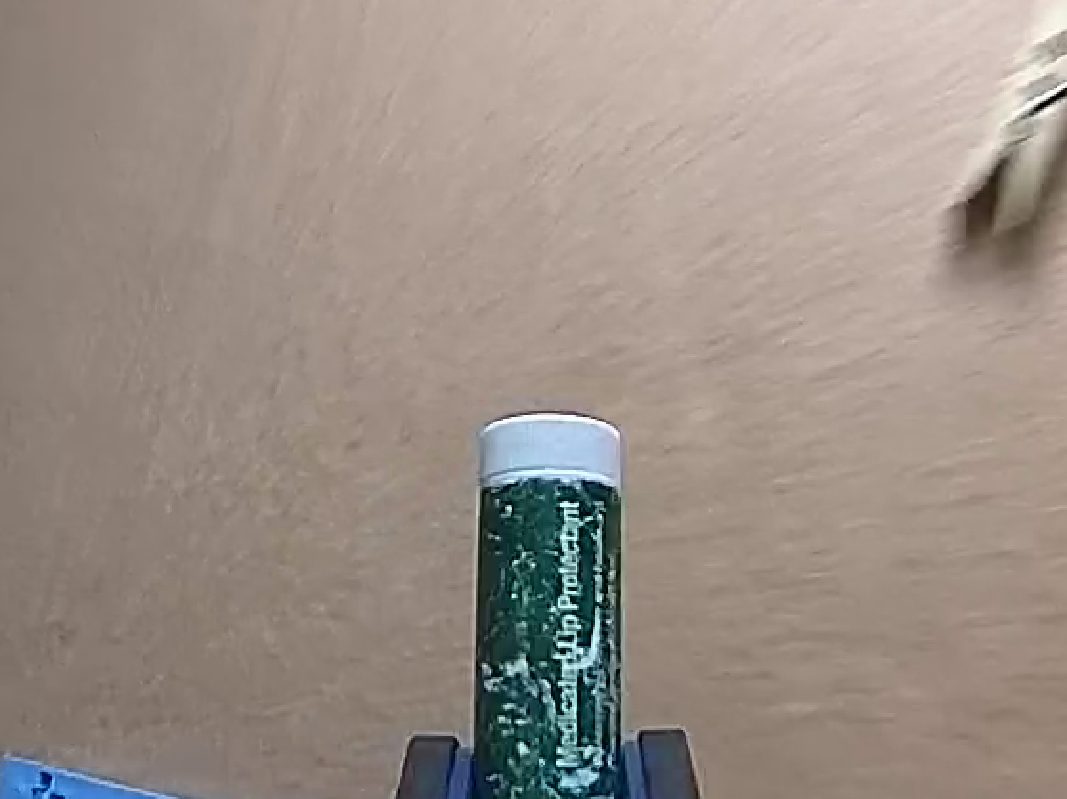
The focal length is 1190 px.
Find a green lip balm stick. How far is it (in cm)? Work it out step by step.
Pixel: (547, 669)
Edges: (471, 749), (620, 752)
Apparent span = √((620 - 471)² + (752 - 749)²) = 149 px
Physical span ≈ 1.4 cm
Distance = focal length × physical span / apparent span = 1190 × 1.4 / 149 = 11.2 cm
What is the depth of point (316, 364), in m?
0.251
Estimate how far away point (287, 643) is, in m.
0.226
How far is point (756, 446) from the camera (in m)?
0.205
